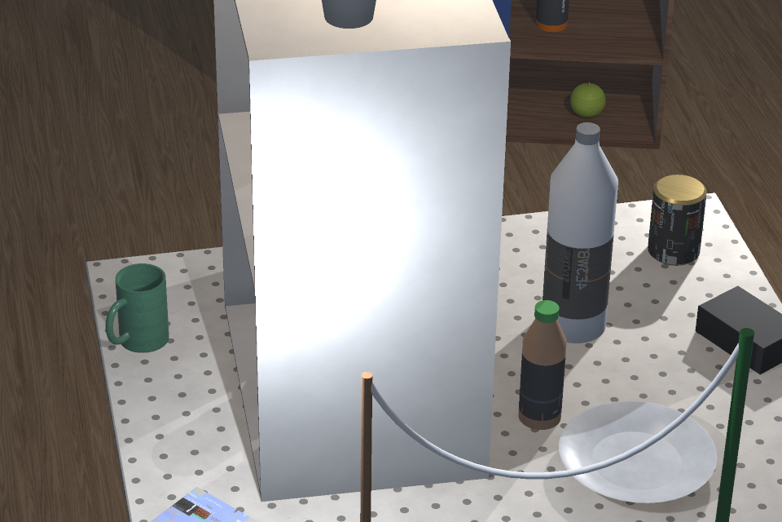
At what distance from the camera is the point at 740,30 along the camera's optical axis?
16.870ft

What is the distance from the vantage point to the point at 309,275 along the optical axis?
2.516m

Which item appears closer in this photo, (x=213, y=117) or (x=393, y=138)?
(x=393, y=138)

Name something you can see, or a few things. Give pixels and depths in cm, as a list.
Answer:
- bottle (542, 369): 276.3 cm

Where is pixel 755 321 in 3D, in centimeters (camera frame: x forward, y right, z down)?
(294.0, 48.5, 8.1)

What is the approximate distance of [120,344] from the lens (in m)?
2.953

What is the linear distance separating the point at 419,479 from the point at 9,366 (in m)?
1.541

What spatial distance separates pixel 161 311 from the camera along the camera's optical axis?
2.917 metres

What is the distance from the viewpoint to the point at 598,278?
9.565 feet

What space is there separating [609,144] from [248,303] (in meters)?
1.846

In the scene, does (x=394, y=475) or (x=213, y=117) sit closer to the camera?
(x=394, y=475)

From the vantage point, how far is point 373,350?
8.511ft

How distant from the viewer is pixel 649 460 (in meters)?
2.766

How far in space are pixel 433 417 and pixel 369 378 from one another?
0.911 feet

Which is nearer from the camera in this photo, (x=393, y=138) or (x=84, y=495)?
(x=393, y=138)

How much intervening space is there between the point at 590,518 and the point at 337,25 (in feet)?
2.295

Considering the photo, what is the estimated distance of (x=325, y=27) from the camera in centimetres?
240.5

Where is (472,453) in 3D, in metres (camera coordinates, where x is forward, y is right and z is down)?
(2.712, 0.100, 0.235)
